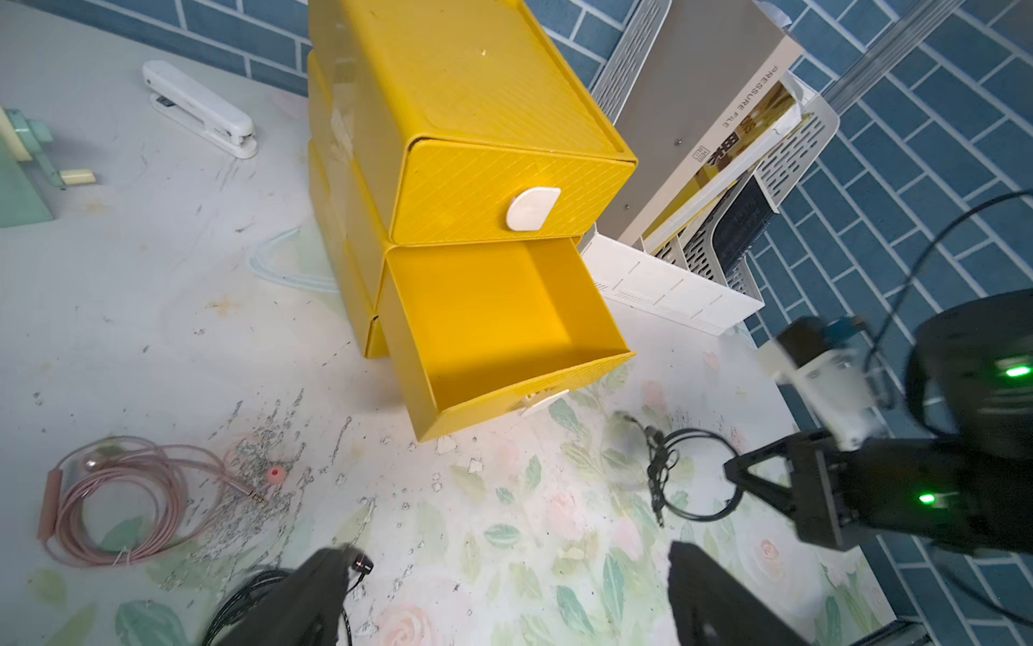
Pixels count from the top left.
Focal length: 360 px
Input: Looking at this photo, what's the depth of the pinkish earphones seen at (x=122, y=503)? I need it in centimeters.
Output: Maybe 23.6 centimeters.
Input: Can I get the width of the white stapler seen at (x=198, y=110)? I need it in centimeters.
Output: Maybe 4.6 centimeters.
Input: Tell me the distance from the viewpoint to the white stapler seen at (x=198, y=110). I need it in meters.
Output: Depth: 0.370 meters.
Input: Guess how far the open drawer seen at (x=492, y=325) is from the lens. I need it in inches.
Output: Roughly 12.7 inches.
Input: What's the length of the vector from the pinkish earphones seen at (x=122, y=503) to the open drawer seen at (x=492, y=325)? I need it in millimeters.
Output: Around 278 millimeters, point to point.
